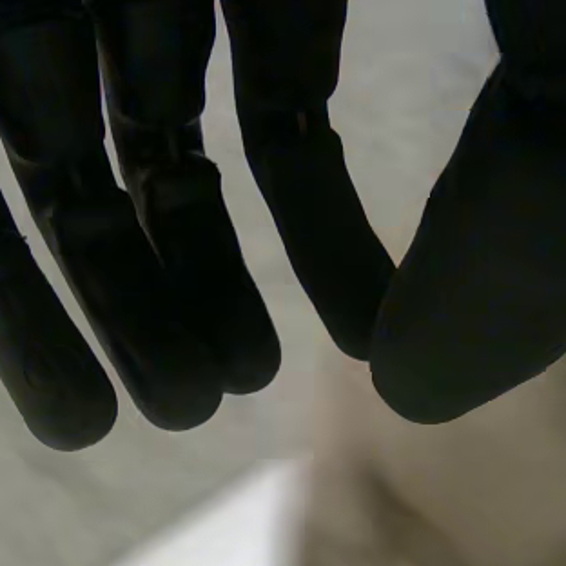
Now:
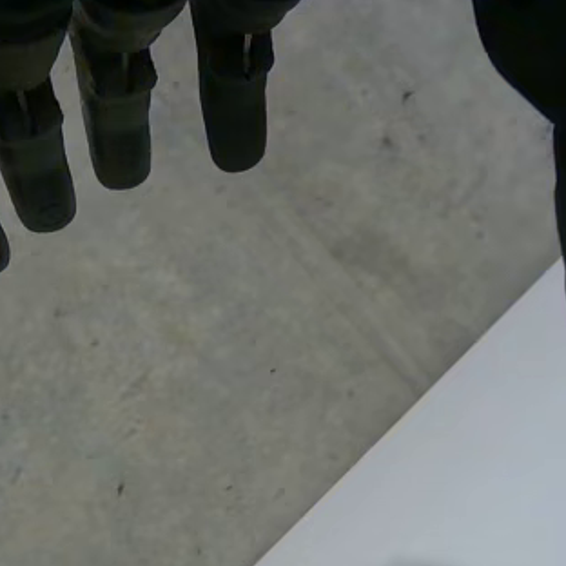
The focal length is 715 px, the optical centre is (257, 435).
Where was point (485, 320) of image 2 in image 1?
[151, 539]
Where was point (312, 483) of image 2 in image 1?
out of view
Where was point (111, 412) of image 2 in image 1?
out of view
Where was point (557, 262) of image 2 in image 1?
[222, 501]
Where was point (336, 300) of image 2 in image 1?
[21, 503]
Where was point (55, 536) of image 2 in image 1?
out of view
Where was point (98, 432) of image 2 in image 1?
out of view
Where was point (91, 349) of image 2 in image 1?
out of view
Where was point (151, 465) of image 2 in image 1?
out of view
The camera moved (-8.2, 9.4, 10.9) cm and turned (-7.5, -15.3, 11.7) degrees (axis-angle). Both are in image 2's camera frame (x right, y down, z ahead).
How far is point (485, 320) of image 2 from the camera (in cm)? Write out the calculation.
In image 1: (151, 539)
Lens distortion: small
With the camera's turn undone = (151, 539) rotated by (7.5, 15.3, -11.7) degrees = (356, 444)
Disparity in x = 356 - 485 = -129 px
Pixels from centre = 356 - 257 = 99 px
Depth = (focal length · move right - pixels from centre · move ahead) / disparity = (715 · (-8.2) - 99 · 10.9) / (-129) = (-5863 - 1079.1) / (-129) = -6942.1 / (-129) = 53.8 cm
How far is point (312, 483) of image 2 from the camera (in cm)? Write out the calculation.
In image 1: out of view, so can't triangulate
Depth ≈ 49.8 cm
